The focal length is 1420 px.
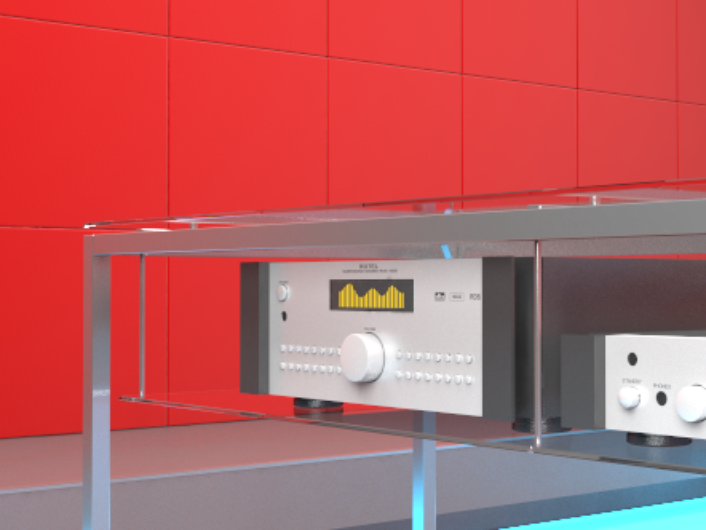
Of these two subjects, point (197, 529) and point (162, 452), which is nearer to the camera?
point (197, 529)

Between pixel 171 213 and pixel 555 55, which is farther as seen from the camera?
pixel 555 55

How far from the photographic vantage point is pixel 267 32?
152 inches

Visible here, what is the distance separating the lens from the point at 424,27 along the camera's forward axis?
13.7ft

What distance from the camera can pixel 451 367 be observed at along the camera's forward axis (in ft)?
4.23

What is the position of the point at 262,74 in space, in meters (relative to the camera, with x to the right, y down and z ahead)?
(-0.24, -0.52, 3.85)

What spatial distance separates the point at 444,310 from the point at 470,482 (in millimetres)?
1981

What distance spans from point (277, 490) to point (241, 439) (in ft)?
1.51

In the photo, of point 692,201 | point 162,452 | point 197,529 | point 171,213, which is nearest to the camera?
point 692,201

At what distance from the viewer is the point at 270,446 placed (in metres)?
3.21

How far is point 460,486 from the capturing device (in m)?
3.20

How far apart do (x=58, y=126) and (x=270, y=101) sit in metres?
0.62

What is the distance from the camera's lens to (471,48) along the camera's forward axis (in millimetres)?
4301

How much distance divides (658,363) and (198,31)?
9.20 feet

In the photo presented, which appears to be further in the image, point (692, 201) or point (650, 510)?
point (650, 510)

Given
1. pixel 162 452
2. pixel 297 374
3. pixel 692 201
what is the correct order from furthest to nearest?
1. pixel 162 452
2. pixel 297 374
3. pixel 692 201

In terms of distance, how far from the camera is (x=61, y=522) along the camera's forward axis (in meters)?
2.63

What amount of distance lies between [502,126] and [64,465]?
1982 mm

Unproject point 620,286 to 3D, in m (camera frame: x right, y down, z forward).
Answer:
(0.25, 0.02, 1.29)

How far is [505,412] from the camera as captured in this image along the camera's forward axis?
3.98 feet

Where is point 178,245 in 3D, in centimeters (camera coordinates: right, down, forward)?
(-19, -2, 160)

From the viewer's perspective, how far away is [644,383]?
3.62 feet

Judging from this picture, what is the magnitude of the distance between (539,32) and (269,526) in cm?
217
